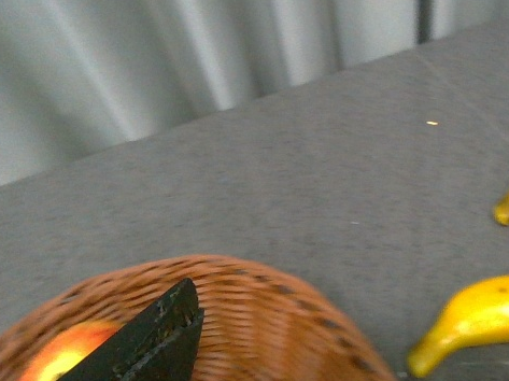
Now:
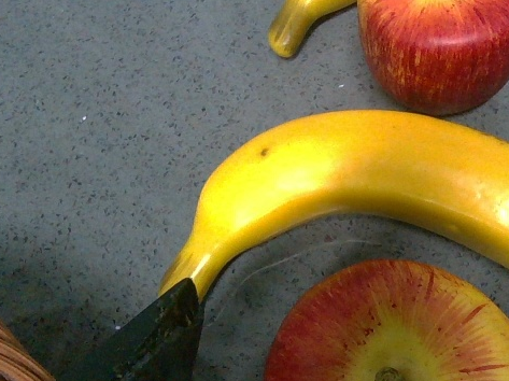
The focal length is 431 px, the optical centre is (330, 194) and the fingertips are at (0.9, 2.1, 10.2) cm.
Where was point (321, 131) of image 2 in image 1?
out of view
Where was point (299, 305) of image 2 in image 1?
out of view
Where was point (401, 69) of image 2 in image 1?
out of view
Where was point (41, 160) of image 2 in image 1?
[326, 241]
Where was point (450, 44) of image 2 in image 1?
out of view
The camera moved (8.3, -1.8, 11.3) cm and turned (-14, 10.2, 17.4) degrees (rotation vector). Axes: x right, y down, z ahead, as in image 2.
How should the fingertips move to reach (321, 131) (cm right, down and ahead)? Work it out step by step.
In image 1: out of view, so can't triangulate
Depth ≈ 16.0 cm
Right of the camera = (x - centre x) × depth / focal length = (321 - 330) × 16.0 / 431 = -0.3 cm
Down from the camera = (y - centre y) × depth / focal length = (131 - 194) × 16.0 / 431 = -2.3 cm
Offset = (right, down, depth) - fingertips = (-0.3, -2.3, 16.0) - (0.9, 2.1, 10.2) = (-1.2, -4.4, 5.8) cm
Between the fingers? no
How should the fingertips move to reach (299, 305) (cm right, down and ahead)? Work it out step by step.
In image 1: out of view, so can't triangulate
Depth ≈ 11.6 cm
Right of the camera = (x - centre x) × depth / focal length = (299 - 330) × 11.6 / 431 = -0.8 cm
Down from the camera = (y - centre y) × depth / focal length = (305 - 194) × 11.6 / 431 = 3.0 cm
Offset = (right, down, depth) - fingertips = (-0.8, 3.0, 11.6) - (0.9, 2.1, 10.2) = (-1.7, 0.9, 1.4) cm
Between the fingers? maybe
